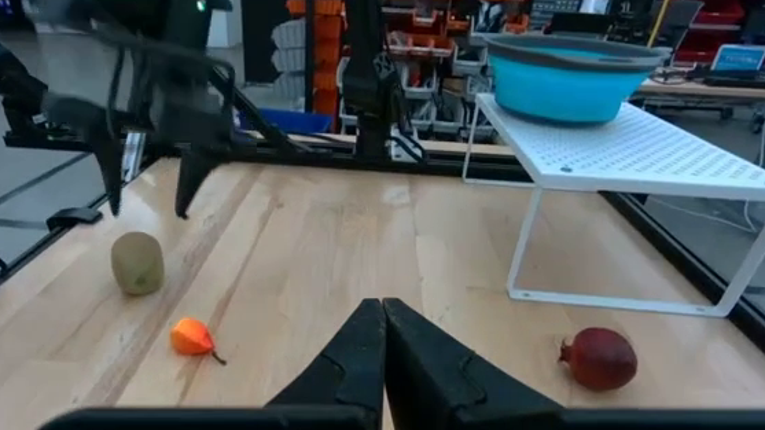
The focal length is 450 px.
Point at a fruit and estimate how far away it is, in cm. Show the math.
Pixel: (598, 355)
Endpoints: (576, 378), (623, 338)
Size in pixels = sqrt((623 - 576)**2 + (378 - 338)**2) = 62 px
Actual size ~ 4.7 cm
Distance = focal length * actual size / size in pixels = 450 * 4.7 / 62 = 34.1 cm
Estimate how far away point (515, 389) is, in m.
0.063
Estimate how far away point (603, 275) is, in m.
0.493
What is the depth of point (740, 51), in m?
2.075
